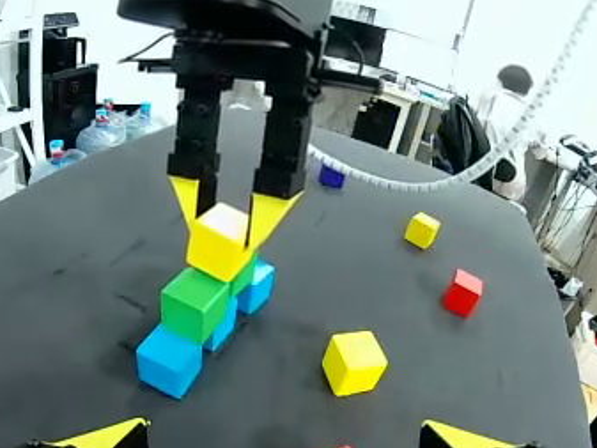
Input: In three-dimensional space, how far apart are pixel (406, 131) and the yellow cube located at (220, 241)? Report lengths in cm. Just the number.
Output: 262.9
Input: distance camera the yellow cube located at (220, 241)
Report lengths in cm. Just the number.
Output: 20.5
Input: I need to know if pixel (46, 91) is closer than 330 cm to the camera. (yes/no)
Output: Yes.
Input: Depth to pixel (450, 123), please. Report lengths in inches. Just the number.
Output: 48.9
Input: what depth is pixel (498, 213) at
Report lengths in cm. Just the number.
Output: 63.5
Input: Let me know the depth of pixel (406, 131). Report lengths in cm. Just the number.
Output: 260.0
